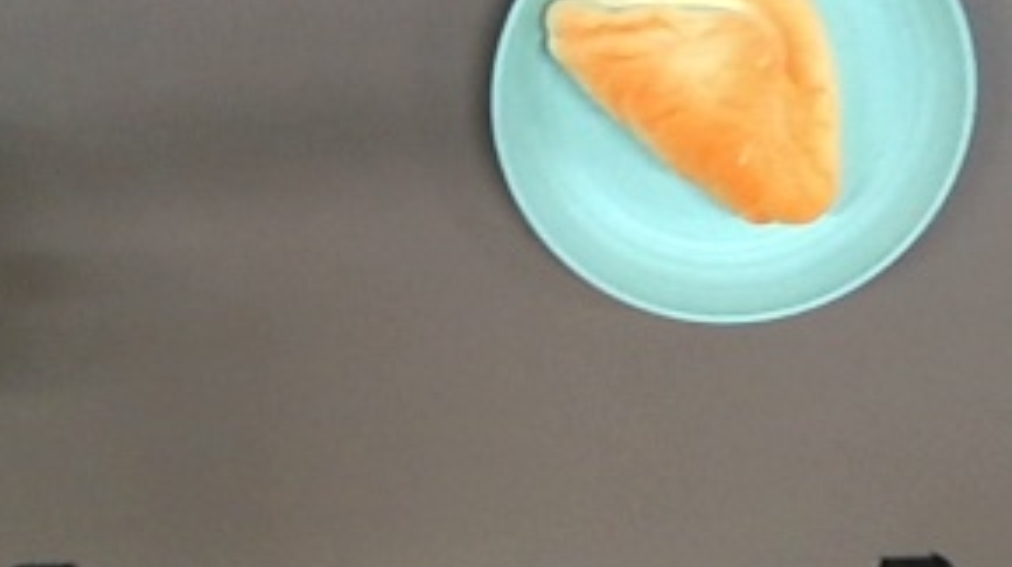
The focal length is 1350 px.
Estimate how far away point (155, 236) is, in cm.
60.0
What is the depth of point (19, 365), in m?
0.619
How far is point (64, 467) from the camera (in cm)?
63.4
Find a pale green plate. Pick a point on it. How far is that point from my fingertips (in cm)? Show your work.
Where the fingertips would meet: at (494, 550), depth ≈ 15.5 cm
Pale green plate: at (614, 215), depth ≈ 58.4 cm
Ahead = object depth - fingertip depth = 58.4 - 15.5 = 42.9 cm
Right of the fingertips ≈ 2.5 cm
Down from the fingertips ≈ 0.2 cm
Total distance = √(ahead² + right² + down²) = √(42.9² + 2.5² + 0.2²) = 43.0 cm
